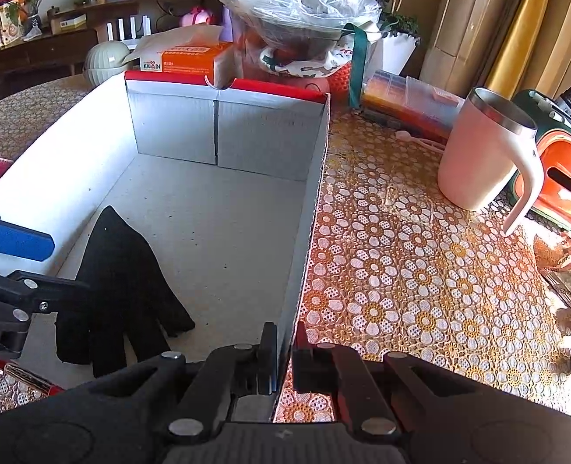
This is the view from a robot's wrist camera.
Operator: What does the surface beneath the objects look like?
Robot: The surface is brown and covered with a pattern of small, pale spots.
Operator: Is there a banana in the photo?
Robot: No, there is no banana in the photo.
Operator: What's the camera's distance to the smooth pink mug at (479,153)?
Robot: 29.7 cm
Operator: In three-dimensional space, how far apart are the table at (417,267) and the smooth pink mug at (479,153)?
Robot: 14.4 cm
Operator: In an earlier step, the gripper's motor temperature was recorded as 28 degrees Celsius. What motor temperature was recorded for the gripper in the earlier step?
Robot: The recorded motor temperature was 28 degrees Celsius.
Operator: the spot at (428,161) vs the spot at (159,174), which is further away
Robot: The spot at (428,161)
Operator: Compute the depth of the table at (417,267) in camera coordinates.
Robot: 28.7 cm
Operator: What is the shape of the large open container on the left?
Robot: The large open container is rectangular.
